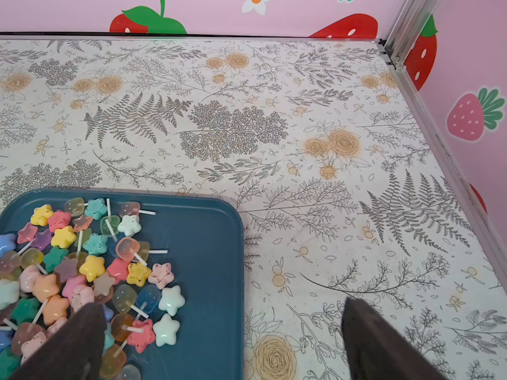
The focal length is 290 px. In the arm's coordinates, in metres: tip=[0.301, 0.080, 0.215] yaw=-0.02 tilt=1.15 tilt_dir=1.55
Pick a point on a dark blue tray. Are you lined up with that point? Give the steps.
Dark blue tray: pixel (192, 372)
Spot straight below the gripper: (221, 374)
Error right in the picture ~ -0.025 m
Error up in the picture ~ 0.001 m
Picture right, in the arm's axes = (cos(yaw), sin(yaw)) = (cos(-0.02), sin(-0.02)) = (1.000, -0.020)
Picture up, in the arm's axes = (-sin(yaw), cos(yaw)) = (0.020, 1.000)
Move = error right * picture right + error up * picture up = -0.025 * (1.000, -0.020) + 0.001 * (0.020, 1.000) = (-0.025, 0.002) m
Goal = tip + move = (0.301, 0.080) + (-0.025, 0.002) = (0.276, 0.082) m
Length of the move = sqrt((-0.025)**2 + 0.002**2) = 0.025 m
Lined up (within 0.02 m)? 0.025 >= 0.02, so no
